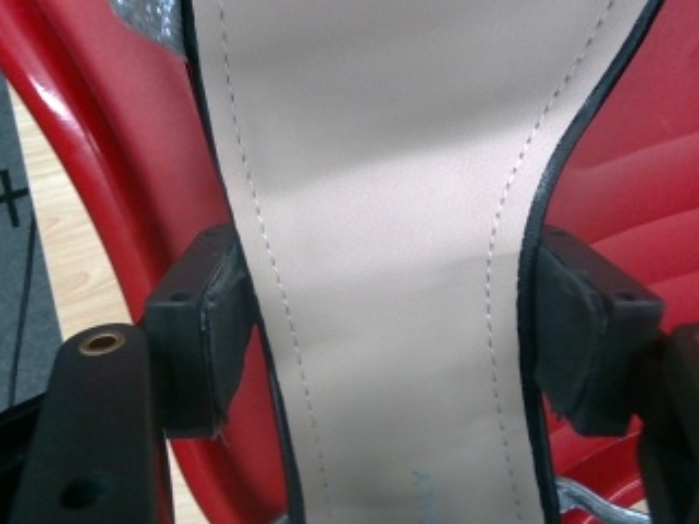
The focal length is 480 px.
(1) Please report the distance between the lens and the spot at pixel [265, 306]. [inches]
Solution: 3
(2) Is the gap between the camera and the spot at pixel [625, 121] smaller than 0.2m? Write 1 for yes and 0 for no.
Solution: 1
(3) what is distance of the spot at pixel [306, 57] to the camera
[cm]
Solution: 7
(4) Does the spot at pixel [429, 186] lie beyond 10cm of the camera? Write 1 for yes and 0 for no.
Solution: 0
